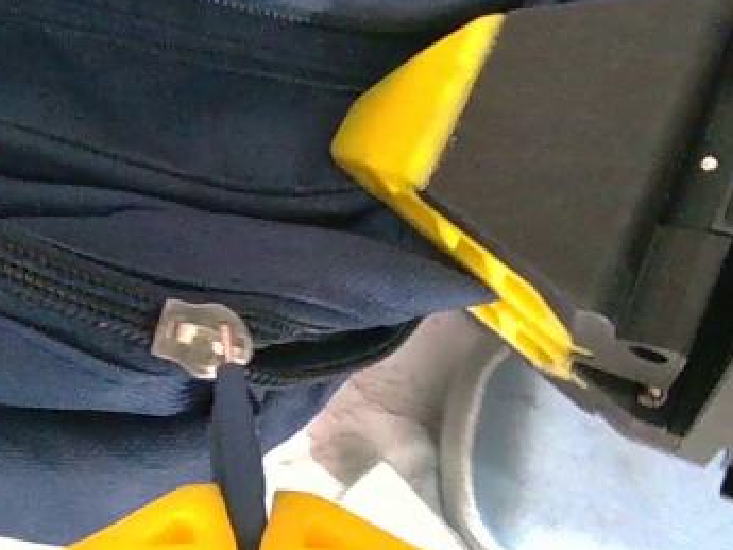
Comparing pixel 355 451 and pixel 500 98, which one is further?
pixel 355 451

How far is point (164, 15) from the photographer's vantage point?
0.149 metres

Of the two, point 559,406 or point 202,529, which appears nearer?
point 202,529

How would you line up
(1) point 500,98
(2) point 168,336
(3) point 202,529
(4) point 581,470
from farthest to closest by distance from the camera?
(4) point 581,470 > (1) point 500,98 > (2) point 168,336 > (3) point 202,529

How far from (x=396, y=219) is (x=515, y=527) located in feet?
0.388

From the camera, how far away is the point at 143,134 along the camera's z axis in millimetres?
148

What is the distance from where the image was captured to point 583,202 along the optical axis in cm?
13.2

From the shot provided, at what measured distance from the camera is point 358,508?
254 millimetres

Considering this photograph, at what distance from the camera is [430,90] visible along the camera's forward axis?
0.147 metres

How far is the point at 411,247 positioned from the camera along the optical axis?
161 mm

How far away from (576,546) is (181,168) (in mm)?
167

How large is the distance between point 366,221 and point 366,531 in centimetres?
9.4

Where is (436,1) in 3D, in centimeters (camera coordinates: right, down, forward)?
(1.4, -5.6, 17.4)

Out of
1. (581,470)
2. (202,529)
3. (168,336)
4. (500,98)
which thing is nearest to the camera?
(202,529)

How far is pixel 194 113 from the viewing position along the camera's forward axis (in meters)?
0.153

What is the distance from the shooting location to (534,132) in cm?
13.8

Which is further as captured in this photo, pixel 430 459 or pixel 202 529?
pixel 430 459

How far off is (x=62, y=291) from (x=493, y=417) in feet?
0.555

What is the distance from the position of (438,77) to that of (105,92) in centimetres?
5.9

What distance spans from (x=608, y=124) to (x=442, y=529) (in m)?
0.167

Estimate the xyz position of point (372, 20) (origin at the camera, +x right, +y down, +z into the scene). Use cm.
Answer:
(0.1, -5.0, 16.7)

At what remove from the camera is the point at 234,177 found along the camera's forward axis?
0.155m

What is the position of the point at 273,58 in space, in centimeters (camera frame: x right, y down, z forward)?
(-1.8, -4.2, 16.0)
